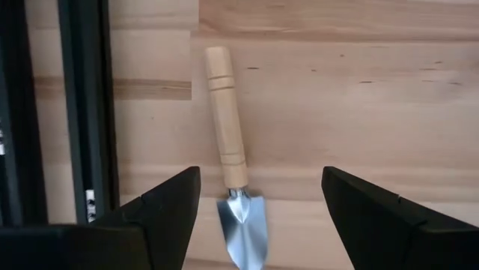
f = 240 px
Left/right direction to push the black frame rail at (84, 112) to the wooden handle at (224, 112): right.
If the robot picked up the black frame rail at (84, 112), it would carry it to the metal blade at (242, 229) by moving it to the right in the frame.
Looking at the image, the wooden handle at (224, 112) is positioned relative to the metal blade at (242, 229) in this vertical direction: up.
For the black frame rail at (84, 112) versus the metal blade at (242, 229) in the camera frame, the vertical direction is up.
